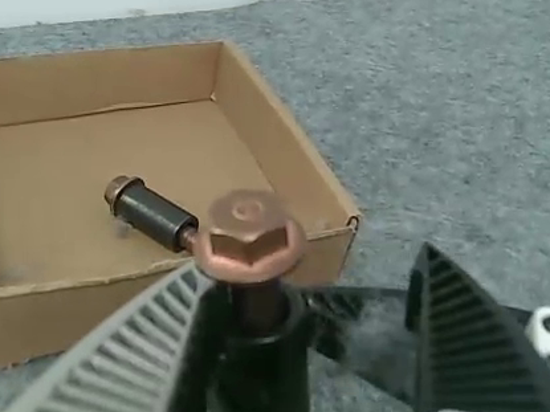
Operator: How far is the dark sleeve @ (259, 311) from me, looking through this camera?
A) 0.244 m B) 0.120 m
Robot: B
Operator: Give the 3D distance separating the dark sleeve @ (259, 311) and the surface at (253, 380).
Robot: 0.017 m.
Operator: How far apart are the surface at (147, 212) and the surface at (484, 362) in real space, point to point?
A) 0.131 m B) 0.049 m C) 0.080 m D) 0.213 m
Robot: D
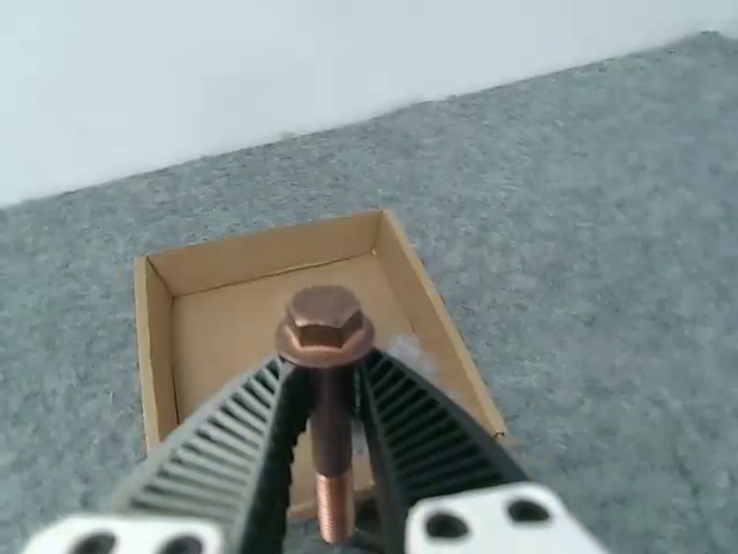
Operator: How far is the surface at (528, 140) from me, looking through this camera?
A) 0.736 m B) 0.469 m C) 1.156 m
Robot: B
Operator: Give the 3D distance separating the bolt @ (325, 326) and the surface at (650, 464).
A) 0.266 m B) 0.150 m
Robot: A
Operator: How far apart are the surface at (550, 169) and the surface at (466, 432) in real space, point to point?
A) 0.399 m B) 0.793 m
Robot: A
